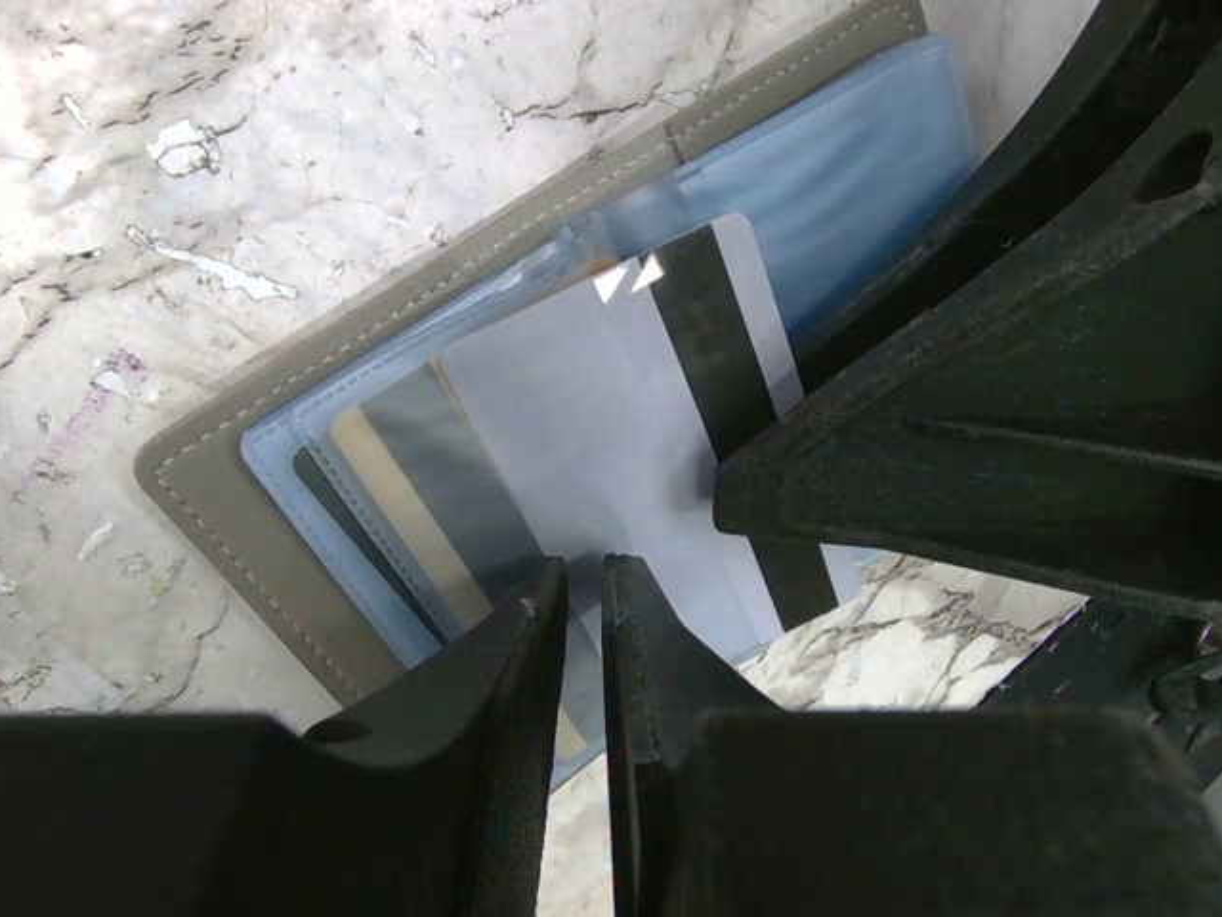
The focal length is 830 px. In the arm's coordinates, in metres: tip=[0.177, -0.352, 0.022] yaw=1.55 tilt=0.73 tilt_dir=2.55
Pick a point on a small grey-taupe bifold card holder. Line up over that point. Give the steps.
Small grey-taupe bifold card holder: pixel (821, 148)
Spot straight below the gripper: (556, 547)
Error right in the picture ≈ 0.047 m
Error up in the picture ≈ 0.074 m
Picture right, in the arm's axes = (cos(yaw), sin(yaw)) = (cos(1.55), sin(1.55)) = (0.021, 1.000)
Picture up, in the arm's axes = (-sin(yaw), cos(yaw)) = (-1.000, 0.021)
Move = error right × picture right + error up × picture up = 0.047 × (0.021, 1.000) + 0.074 × (-1.000, 0.021) = (-0.073, 0.049) m
Goal = tip + move = (0.177, -0.352) + (-0.073, 0.049) = (0.104, -0.303) m
Length of the move = √((-0.073)² + 0.049²) = 0.088 m
Lined up before moving (within 0.02 m)? 0.088 ≥ 0.02, so no
